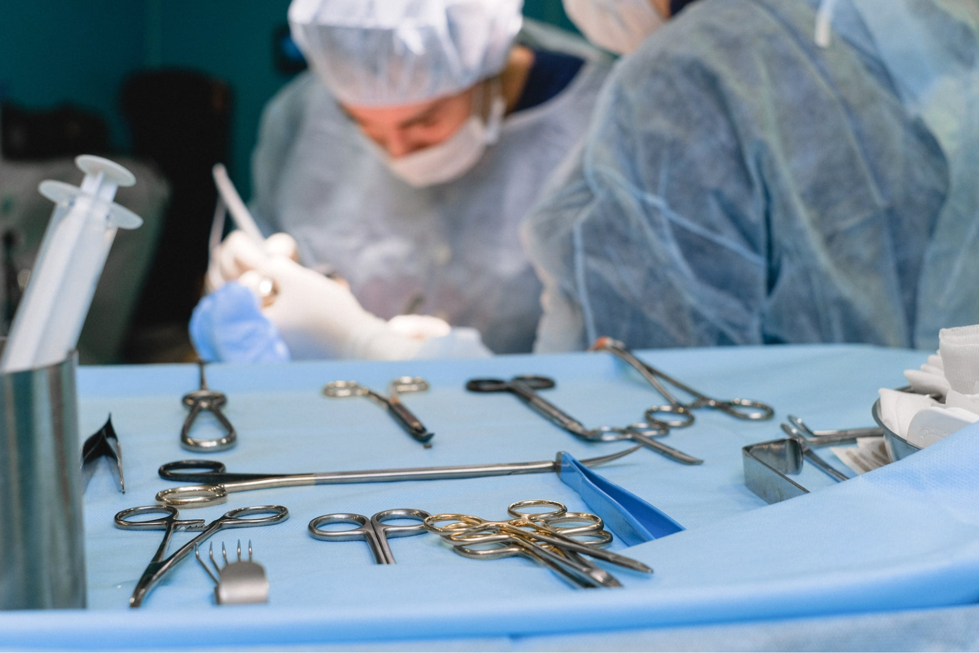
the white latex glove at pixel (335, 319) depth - 939 mm.
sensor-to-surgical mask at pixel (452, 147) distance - 1158 mm.
